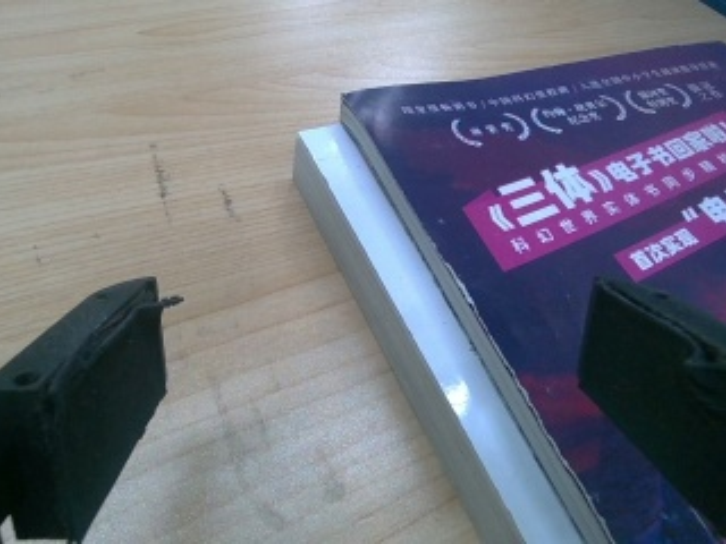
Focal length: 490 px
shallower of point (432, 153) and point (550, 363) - point (550, 363)
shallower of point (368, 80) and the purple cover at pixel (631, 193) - the purple cover at pixel (631, 193)
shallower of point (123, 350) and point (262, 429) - point (123, 350)
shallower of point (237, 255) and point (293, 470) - point (293, 470)
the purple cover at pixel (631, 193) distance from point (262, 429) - 138 mm
